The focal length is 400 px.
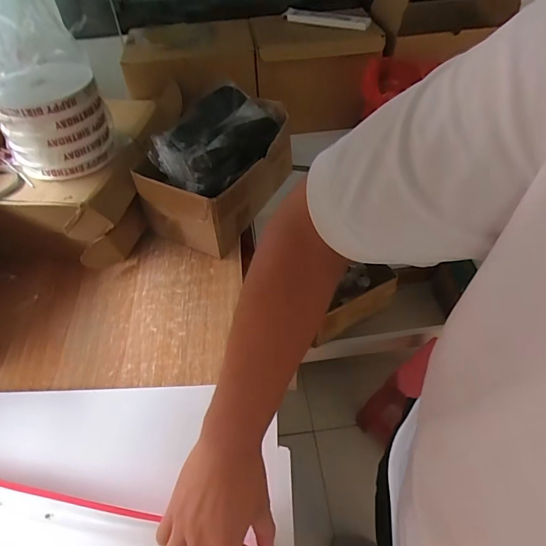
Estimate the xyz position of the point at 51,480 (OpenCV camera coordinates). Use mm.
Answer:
(-234, 219, 425)

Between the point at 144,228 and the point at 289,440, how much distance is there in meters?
0.867

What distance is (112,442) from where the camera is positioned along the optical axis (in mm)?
449

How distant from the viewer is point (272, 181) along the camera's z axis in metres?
0.710

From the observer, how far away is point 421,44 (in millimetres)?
758

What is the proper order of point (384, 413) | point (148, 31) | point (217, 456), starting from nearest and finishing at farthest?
point (217, 456) → point (148, 31) → point (384, 413)

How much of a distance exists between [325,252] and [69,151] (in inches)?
17.81

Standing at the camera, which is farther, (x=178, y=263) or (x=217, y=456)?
(x=178, y=263)

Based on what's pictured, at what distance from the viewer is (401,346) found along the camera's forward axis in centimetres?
127.2

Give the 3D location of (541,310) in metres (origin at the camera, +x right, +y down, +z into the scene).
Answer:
(0.130, 0.018, 0.194)

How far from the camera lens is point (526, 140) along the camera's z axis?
175mm

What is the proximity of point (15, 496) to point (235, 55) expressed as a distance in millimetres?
720

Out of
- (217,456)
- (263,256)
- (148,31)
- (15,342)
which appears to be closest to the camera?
(263,256)

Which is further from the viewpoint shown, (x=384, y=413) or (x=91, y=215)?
(x=384, y=413)

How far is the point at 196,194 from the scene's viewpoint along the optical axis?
553mm

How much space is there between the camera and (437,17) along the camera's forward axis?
2.998 feet

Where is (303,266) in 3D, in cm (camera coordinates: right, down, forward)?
(2.2, -0.5, 29.1)

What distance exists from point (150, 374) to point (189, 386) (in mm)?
58

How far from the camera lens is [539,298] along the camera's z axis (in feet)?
0.639

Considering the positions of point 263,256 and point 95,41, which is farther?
point 95,41

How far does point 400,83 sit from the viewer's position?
81.2cm

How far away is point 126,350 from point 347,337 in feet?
2.754

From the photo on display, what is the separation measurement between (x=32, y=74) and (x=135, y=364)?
16.04 inches
